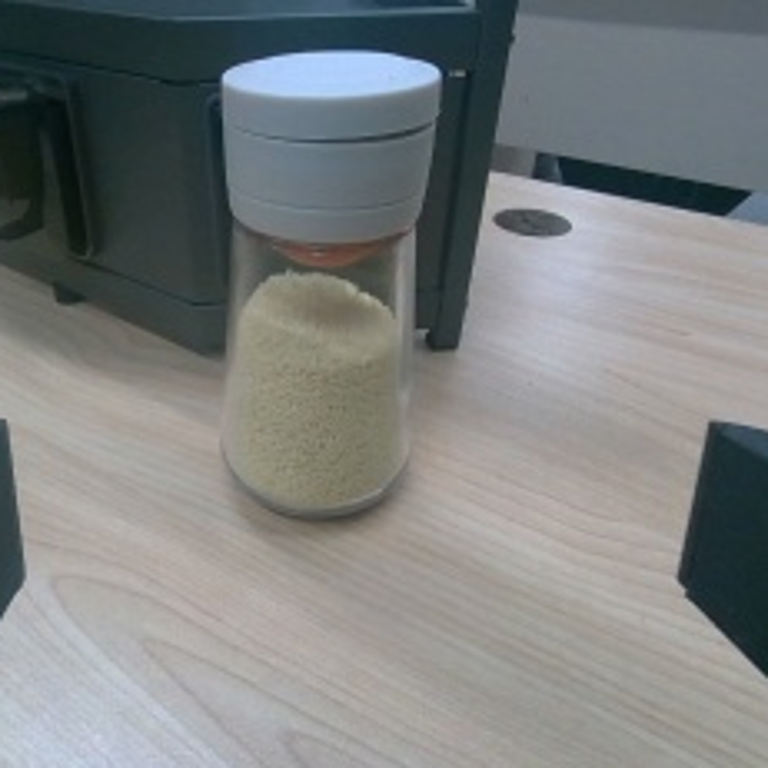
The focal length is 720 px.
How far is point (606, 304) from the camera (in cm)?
40.5
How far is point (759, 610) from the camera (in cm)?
8.9
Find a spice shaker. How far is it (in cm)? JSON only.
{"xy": [327, 111], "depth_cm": 18.1}
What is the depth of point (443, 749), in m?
0.193
